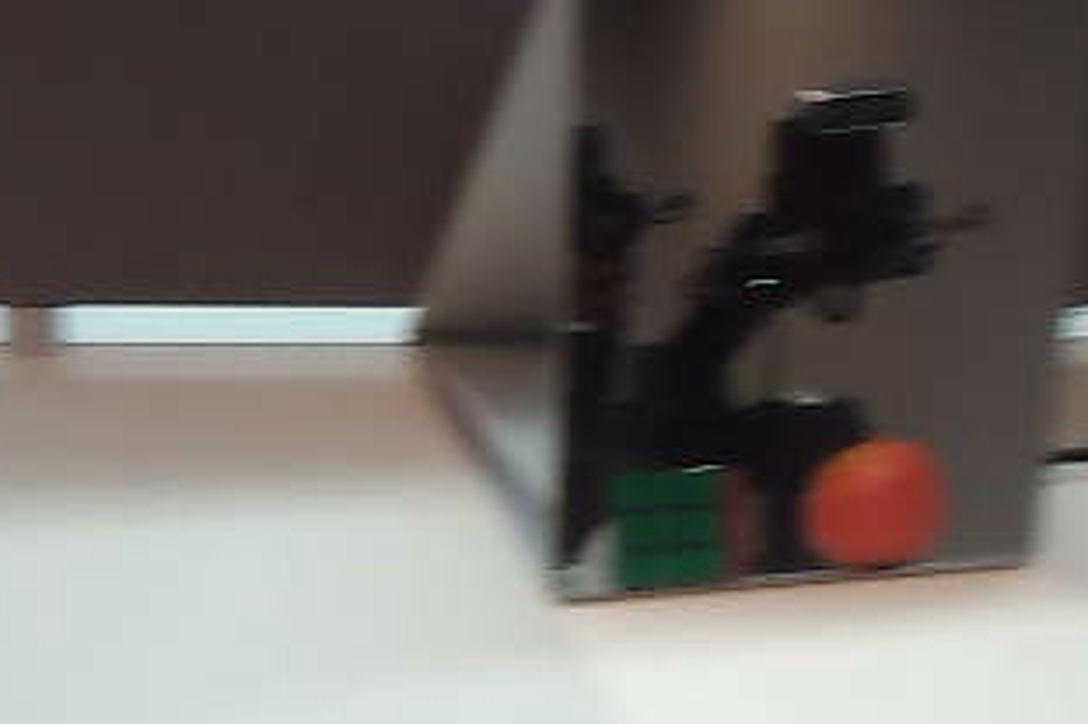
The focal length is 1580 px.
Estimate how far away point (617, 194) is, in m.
0.50
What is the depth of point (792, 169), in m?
0.53
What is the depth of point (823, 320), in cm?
54.6
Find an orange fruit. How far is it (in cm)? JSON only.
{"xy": [872, 508], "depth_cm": 57.4}
